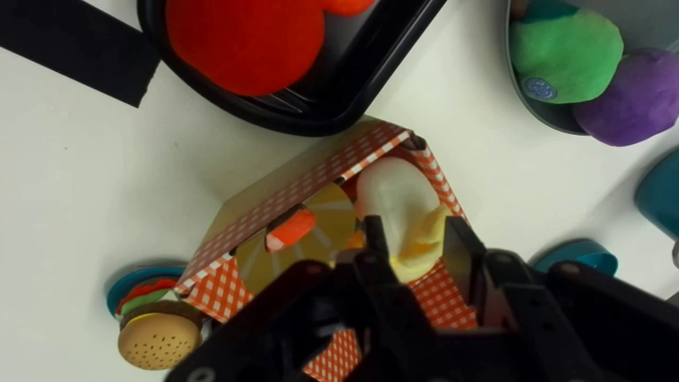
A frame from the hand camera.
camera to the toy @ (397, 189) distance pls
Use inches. 8.3 inches.
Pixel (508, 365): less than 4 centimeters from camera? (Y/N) N.
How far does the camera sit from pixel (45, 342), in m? 0.376 meters.
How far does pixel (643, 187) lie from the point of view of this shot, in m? 0.431 meters.
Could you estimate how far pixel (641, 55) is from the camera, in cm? 28.8 centimeters.
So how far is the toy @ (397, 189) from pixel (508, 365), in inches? 5.2 inches.
